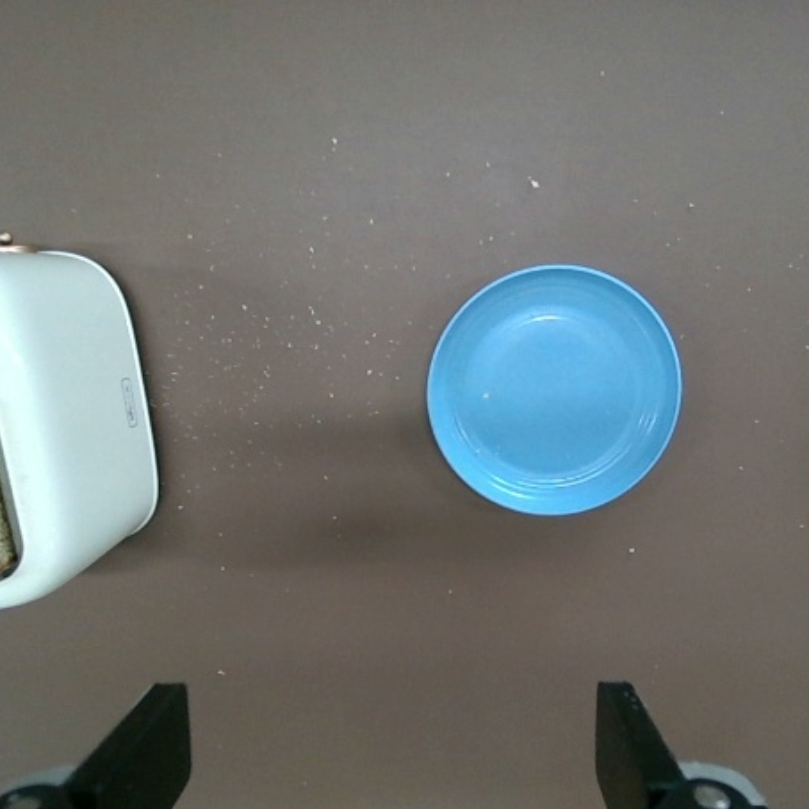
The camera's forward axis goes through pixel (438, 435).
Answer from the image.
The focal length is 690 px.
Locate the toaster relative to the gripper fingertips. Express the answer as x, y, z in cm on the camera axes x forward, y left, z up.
(24.6, 23.6, 12.8)
